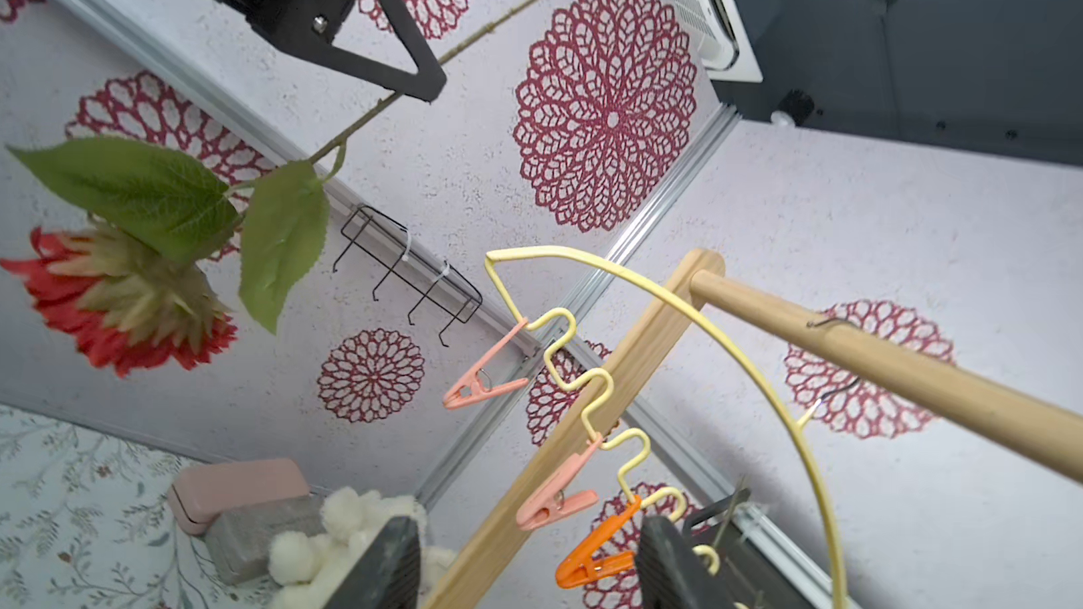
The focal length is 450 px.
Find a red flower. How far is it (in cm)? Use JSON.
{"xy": [607, 90], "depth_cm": 74.8}
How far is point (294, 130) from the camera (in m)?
0.565
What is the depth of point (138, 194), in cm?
22.5
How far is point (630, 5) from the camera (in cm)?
70.8
